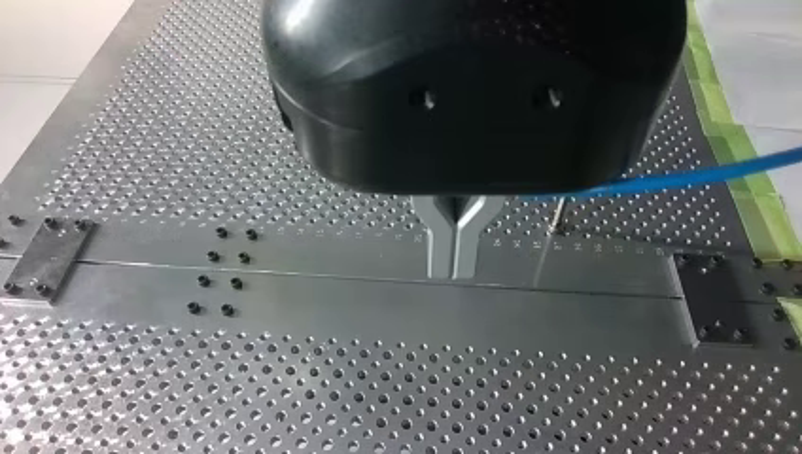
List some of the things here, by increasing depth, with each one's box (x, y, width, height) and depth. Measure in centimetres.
1. flat metal plate: [4, 218, 91, 85], 53.9 cm
2. green tape: [683, 0, 119, 337], 60.5 cm

